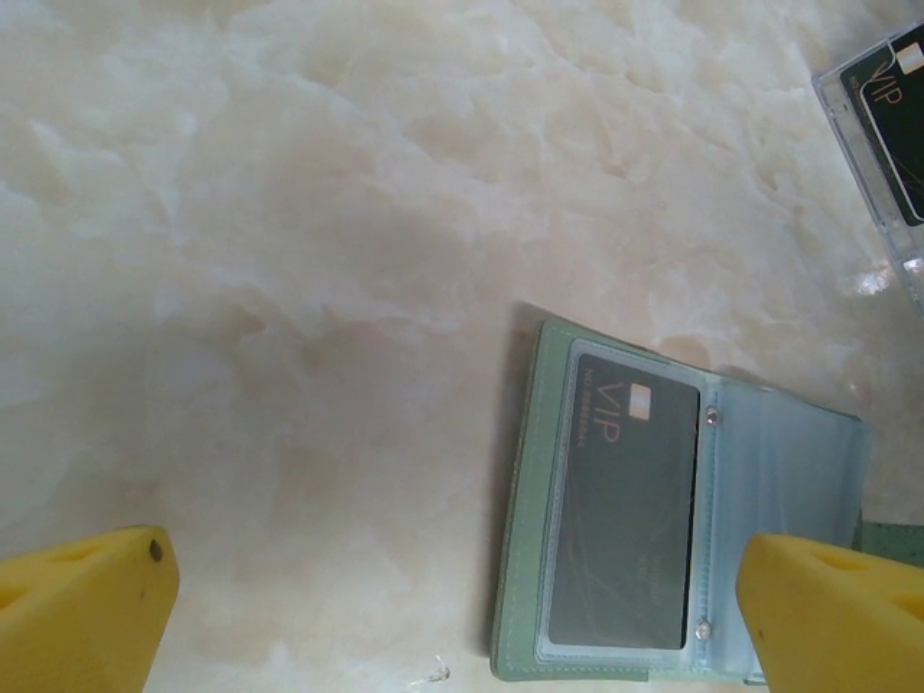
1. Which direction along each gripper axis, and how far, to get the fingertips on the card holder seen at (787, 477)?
right 0.123 metres / down 0.062 metres / forward 0.099 metres
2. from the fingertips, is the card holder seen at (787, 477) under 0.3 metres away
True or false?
true
